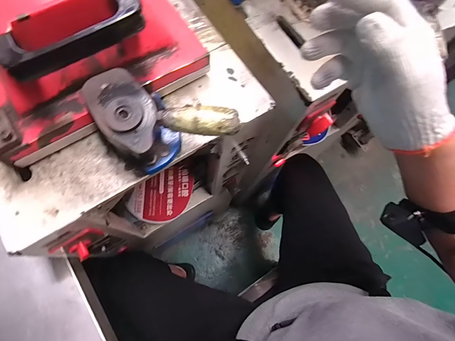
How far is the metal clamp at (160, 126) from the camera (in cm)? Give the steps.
Opposite edges: (86, 80), (232, 135)
Actual span ≈ 19.4 cm
Apparent span = √((232 − 86)² + (135 − 80)²) = 156 px
Focal length ≈ 270 px
Distance from the camera = focal length × actual span ÷ apparent span = 270 × 19.4 ÷ 156 = 33.6 cm
